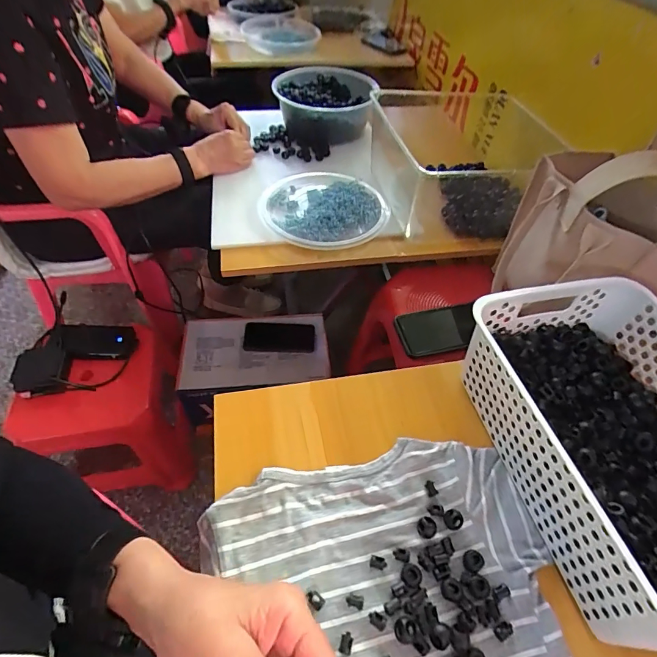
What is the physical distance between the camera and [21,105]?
578 millimetres

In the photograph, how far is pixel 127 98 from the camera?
3.370 ft

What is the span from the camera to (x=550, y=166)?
0.559 metres

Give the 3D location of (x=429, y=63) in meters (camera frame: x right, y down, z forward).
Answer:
(0.299, -0.783, 1.191)

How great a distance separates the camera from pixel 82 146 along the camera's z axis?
64.8 centimetres

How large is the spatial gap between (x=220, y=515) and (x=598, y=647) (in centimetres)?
35.3

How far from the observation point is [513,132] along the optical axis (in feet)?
2.832

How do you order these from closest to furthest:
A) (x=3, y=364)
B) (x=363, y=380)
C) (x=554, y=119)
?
(x=363, y=380)
(x=3, y=364)
(x=554, y=119)

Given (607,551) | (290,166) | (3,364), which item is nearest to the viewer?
(607,551)

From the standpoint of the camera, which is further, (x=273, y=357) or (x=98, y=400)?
(x=273, y=357)

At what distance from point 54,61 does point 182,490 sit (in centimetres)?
84.8

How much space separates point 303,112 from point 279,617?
34.87 inches

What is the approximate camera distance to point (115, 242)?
0.825 meters

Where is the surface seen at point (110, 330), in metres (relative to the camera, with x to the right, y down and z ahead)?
(-0.449, 0.003, 0.829)

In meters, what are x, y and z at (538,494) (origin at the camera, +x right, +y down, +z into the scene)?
(0.188, 0.148, 0.359)

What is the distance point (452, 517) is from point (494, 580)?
5.8cm

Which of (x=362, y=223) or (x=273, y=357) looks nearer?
(x=362, y=223)

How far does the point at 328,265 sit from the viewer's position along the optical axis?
0.689 m

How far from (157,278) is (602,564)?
3.085 feet

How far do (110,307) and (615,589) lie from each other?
138.3 centimetres

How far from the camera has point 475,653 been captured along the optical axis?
31.3cm

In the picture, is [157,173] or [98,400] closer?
[157,173]

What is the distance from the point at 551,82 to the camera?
4.332ft
